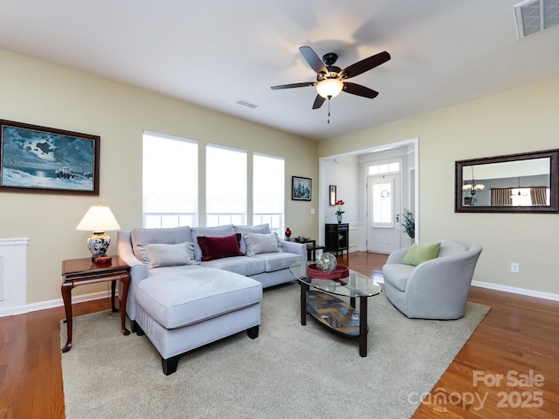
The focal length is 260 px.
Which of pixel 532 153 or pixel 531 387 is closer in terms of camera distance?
pixel 531 387

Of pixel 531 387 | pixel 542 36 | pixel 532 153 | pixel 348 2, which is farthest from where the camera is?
pixel 532 153

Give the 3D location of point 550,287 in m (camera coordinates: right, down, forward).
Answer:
(3.51, 1.01, 3.33)

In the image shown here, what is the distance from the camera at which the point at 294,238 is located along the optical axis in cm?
541

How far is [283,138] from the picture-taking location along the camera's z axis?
5498 mm

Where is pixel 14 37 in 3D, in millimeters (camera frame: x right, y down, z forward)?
(-2594, -1684, 2548)

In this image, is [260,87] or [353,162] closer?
[260,87]

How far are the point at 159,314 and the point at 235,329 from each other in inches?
24.6

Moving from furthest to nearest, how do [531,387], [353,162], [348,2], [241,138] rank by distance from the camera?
[353,162] > [241,138] > [348,2] > [531,387]

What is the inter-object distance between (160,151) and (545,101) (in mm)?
5288

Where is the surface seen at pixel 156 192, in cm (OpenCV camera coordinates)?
(-182, -25, 382)

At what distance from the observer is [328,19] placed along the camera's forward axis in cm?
224

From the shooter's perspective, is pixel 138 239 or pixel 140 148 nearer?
pixel 138 239

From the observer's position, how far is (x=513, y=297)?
341cm

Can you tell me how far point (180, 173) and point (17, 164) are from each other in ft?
5.87

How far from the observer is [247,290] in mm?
2176

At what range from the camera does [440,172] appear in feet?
14.0

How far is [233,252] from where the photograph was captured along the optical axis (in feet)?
11.8

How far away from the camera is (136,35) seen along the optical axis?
2.50m

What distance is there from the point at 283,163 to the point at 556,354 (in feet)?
15.1

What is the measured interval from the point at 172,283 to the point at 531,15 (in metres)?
3.77

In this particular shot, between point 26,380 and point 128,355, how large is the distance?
58 cm

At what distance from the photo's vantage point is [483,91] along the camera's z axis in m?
3.62
